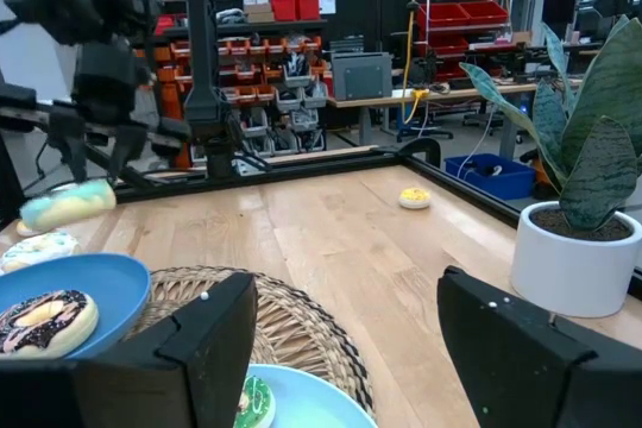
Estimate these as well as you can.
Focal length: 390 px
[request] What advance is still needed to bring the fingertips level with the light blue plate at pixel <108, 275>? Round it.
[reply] The approach-axis offset between the TCP and the light blue plate at pixel <108, 275> is 26 centimetres.
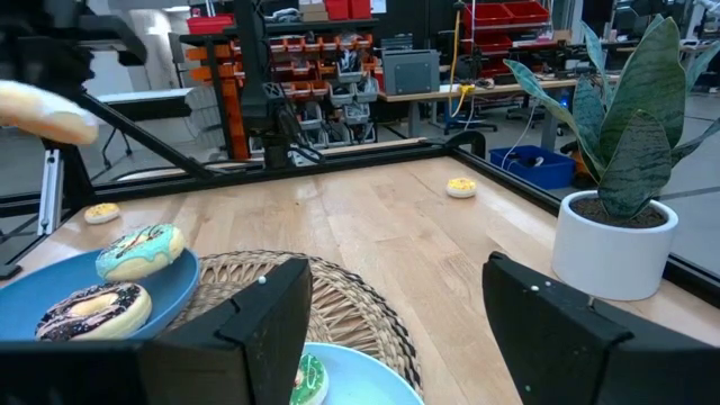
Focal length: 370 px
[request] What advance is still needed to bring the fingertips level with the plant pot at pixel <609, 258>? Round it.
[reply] The approach-axis offset between the TCP and the plant pot at pixel <609, 258> is 20 centimetres.
